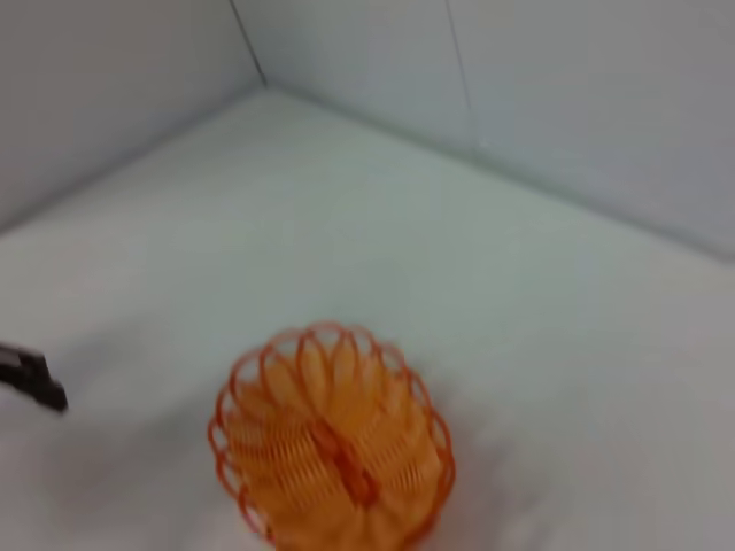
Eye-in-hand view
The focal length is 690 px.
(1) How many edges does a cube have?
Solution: Twelve edges
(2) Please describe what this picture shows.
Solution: A blurry view of an orange woven basket with a looped rim on a pale surface bordered by light panels, with a dark object protruding from the left edge.
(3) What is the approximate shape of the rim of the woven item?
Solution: Round, with a scalloped edge
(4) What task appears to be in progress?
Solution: The robot or hand-held gripper appears to be working with a woven container, although the exact task is unclear.
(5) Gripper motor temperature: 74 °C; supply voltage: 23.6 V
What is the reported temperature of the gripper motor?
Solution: 74 °C
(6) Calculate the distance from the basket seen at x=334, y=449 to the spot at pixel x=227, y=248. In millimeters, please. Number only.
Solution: 276
